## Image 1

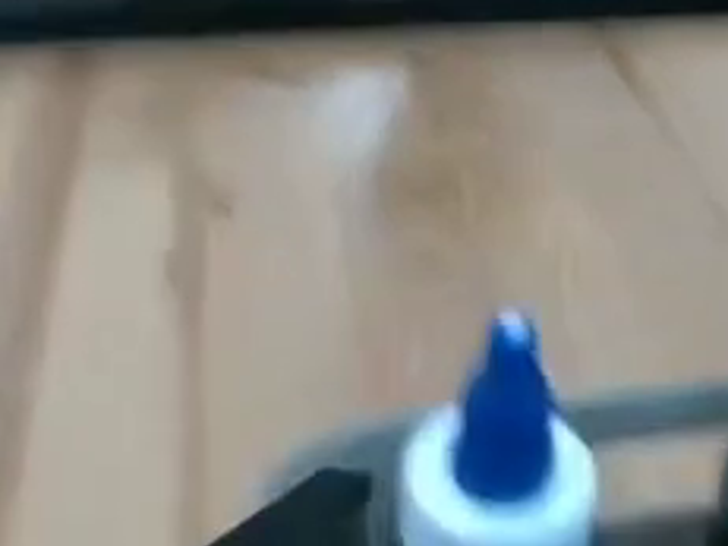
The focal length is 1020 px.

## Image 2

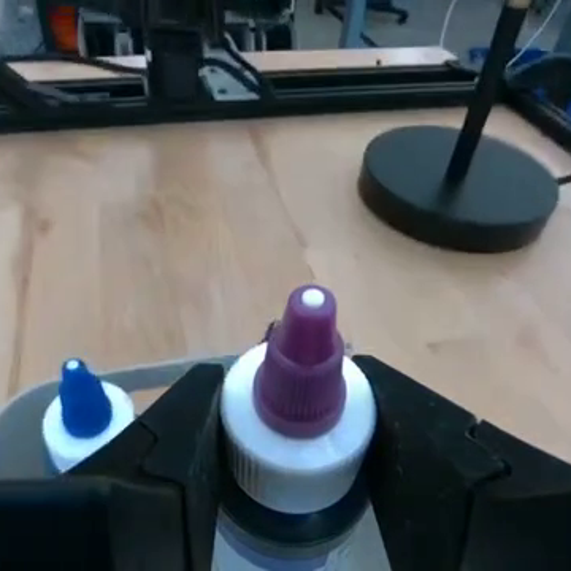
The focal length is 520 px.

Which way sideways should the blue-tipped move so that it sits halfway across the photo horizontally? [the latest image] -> right
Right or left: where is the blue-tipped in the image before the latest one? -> right
